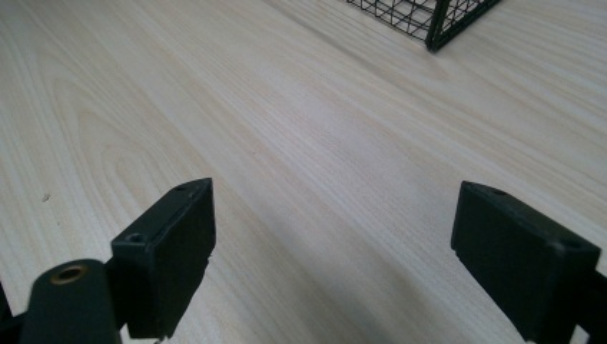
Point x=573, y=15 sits 19 cm from the camera.
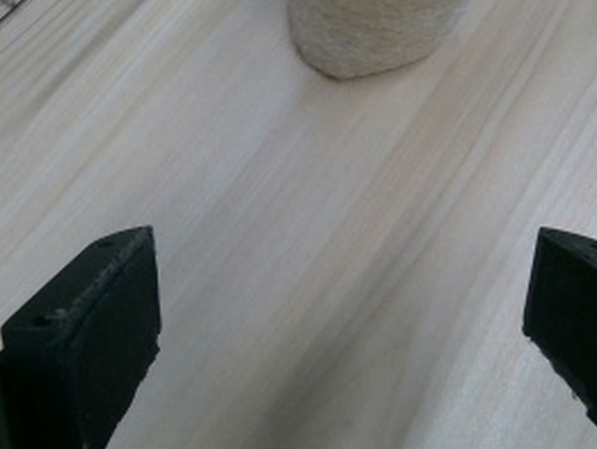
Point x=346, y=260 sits 16 cm from the camera.
